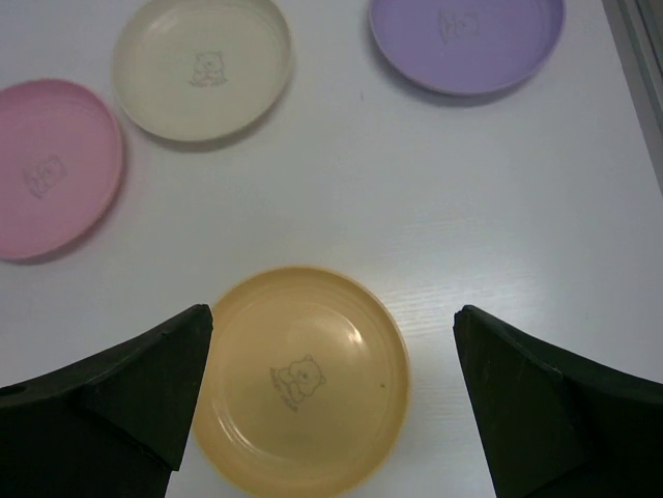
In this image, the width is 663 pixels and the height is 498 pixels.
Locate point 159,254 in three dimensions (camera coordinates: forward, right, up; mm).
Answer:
(407, -181, -1)

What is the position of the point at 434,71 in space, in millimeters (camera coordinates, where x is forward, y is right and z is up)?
(423, 100, 191)

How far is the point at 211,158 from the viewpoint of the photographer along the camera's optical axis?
0.426m

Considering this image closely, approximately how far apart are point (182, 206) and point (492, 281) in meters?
0.314

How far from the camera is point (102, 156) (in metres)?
0.433

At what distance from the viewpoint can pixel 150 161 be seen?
431 mm

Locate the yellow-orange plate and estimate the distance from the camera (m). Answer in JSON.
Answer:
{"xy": [306, 380], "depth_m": 0.366}

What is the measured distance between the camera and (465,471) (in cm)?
34.3

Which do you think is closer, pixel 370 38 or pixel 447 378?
pixel 447 378

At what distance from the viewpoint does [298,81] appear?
0.439 meters

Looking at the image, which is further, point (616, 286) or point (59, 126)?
point (59, 126)

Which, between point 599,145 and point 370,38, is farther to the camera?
point 370,38

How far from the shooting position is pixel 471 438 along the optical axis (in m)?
0.348

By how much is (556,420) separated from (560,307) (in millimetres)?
327

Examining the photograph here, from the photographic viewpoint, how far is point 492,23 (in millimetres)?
437

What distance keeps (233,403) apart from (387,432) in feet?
0.456

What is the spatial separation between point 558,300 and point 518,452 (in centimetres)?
31.3

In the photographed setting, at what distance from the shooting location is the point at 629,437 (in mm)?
61
